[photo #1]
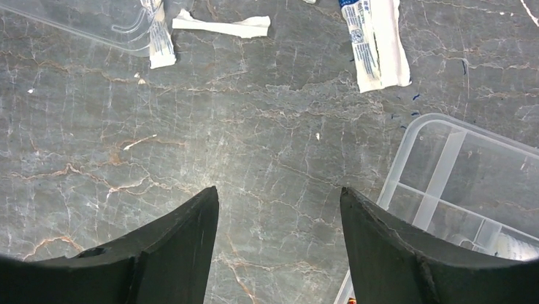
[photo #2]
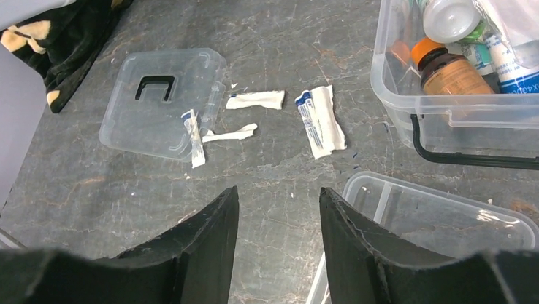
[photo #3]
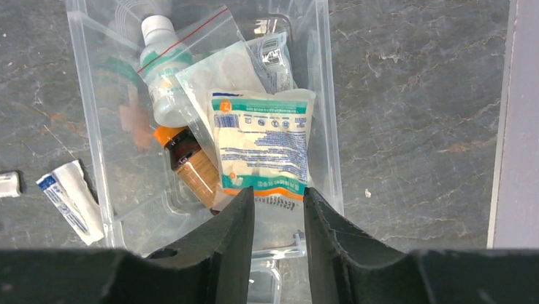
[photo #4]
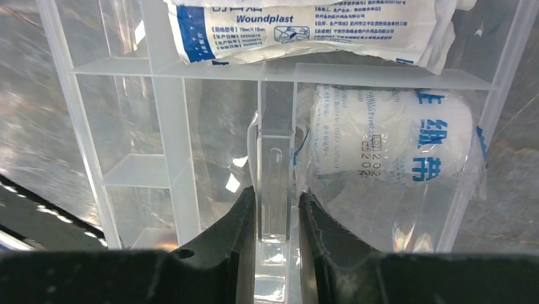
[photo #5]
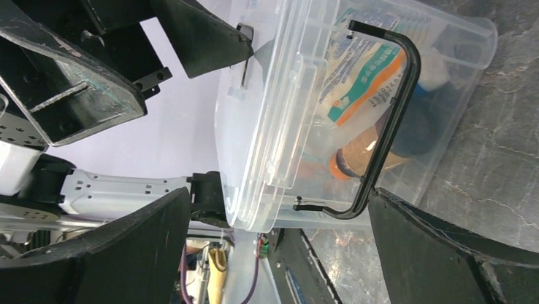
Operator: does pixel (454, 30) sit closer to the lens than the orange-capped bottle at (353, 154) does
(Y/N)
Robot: Y
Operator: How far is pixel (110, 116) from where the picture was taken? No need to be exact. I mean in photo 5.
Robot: 166 mm
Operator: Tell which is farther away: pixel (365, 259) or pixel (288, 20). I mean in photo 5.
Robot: pixel (365, 259)
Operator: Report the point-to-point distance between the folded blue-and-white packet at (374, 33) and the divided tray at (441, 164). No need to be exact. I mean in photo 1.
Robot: 114 mm
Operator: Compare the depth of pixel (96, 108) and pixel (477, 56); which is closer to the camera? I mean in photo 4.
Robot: pixel (477, 56)
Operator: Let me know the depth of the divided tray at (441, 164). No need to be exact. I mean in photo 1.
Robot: 234 mm
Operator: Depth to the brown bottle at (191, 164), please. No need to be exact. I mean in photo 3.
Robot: 290 mm
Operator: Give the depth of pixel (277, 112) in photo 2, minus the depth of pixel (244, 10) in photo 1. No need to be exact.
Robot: 128 mm
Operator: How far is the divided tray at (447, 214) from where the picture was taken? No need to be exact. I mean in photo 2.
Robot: 277 mm
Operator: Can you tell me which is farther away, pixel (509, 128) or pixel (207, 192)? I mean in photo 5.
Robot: pixel (207, 192)
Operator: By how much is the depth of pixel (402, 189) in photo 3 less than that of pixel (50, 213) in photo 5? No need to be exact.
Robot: 138 mm
